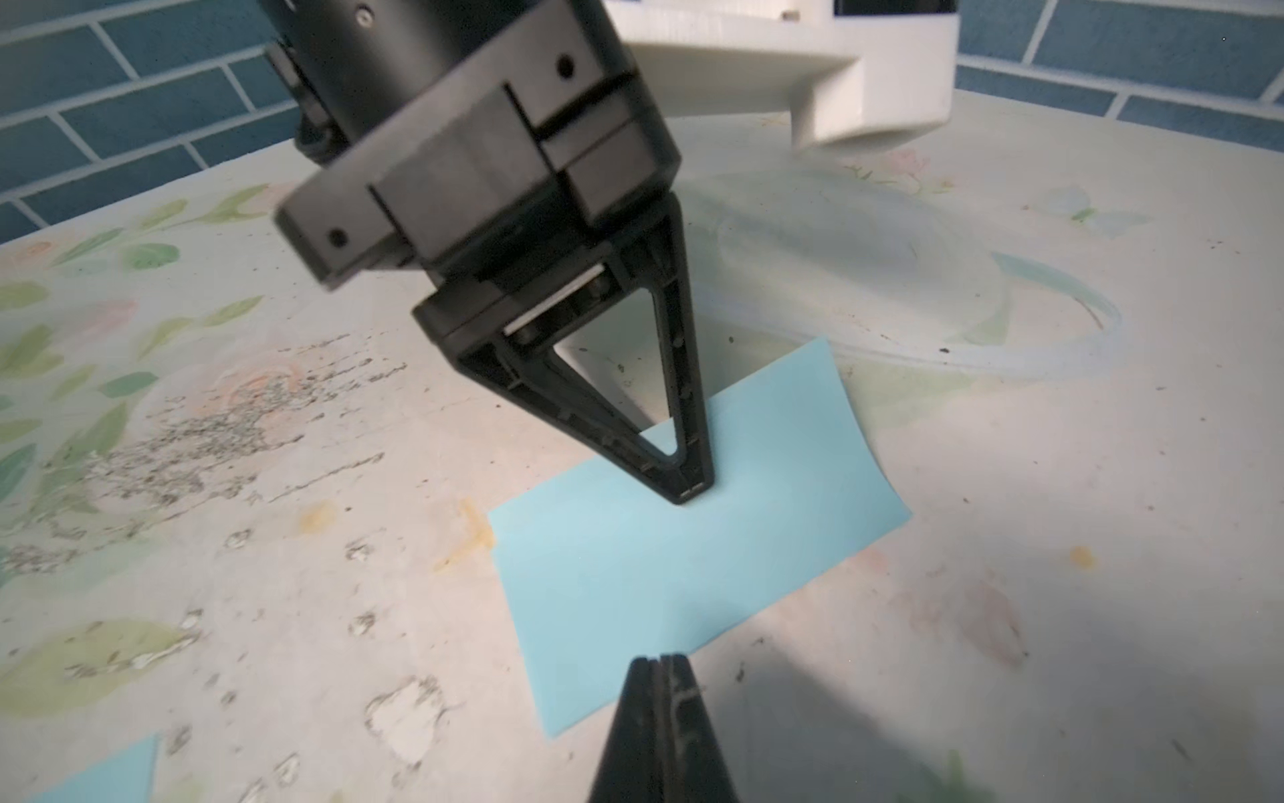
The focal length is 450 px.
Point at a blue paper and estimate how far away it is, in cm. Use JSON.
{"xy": [630, 575], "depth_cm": 13.7}
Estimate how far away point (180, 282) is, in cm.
26.7
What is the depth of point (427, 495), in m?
0.162
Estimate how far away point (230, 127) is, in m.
0.422
